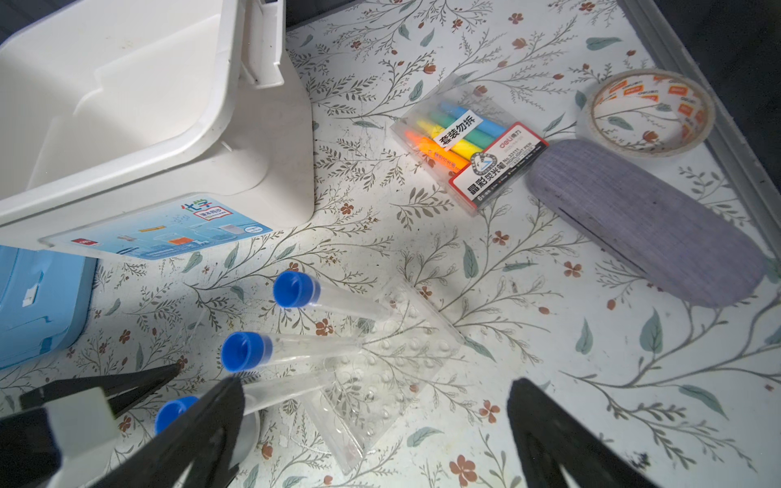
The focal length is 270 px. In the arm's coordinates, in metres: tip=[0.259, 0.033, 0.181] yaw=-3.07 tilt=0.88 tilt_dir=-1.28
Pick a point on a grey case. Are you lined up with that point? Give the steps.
Grey case: at (665, 236)
Spot straight below the gripper: (423, 370)
Error right in the picture ≈ 0.182 m
Error up in the picture ≈ 0.083 m
Picture right, in the arm's axes = (cos(yaw), sin(yaw)) = (cos(-3.07), sin(-3.07)) = (-0.997, -0.072)
Picture up, in the arm's axes = (-sin(yaw), cos(yaw)) = (0.072, -0.997)
Move = error right · picture right + error up · picture up = 0.182 · (-0.997, -0.072) + 0.083 · (0.072, -0.997) = (-0.175, -0.096) m
Goal = tip + move = (0.259, 0.033) + (-0.175, -0.096) = (0.084, -0.063) m
Distance to move = √((-0.175)² + (-0.096)²) = 0.200 m
Lined up (within 0.02 m)? 0.200 ≥ 0.02, so no
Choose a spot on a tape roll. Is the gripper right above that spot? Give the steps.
Tape roll: at (649, 112)
Spot straight below the gripper: (423, 370)
Error right in the picture ≈ 0.232 m
Error up in the picture ≈ 0.210 m
Picture right, in the arm's axes = (cos(yaw), sin(yaw)) = (cos(-3.07), sin(-3.07)) = (-0.997, -0.072)
Picture up, in the arm's axes = (-sin(yaw), cos(yaw)) = (0.072, -0.997)
Move = error right · picture right + error up · picture up = 0.232 · (-0.997, -0.072) + 0.210 · (0.072, -0.997) = (-0.216, -0.226) m
Goal = tip + move = (0.259, 0.033) + (-0.216, -0.226) = (0.043, -0.193) m
Distance to move = √((-0.216)² + (-0.226)²) = 0.313 m
Lined up (within 0.02 m)? 0.313 ≥ 0.02, so no
